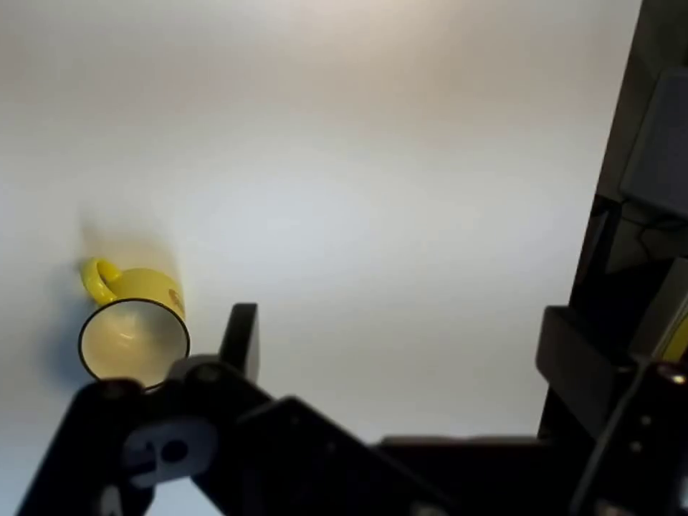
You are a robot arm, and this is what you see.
* **pixel 351,141 observed depth:** 536 mm
* **pixel 655,320 depth (from camera):** 1385 mm
* **deeper object, pixel 506,102 vs the cup at 147,287:** pixel 506,102
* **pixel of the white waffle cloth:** not visible
